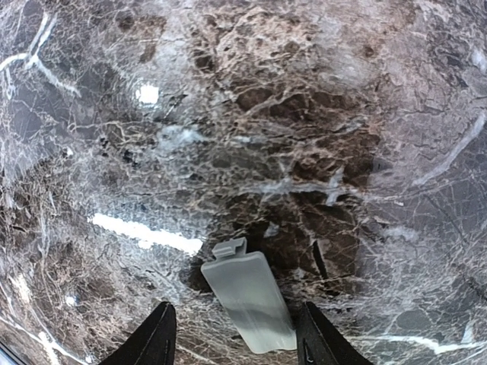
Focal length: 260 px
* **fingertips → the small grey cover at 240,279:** 0.7 inches
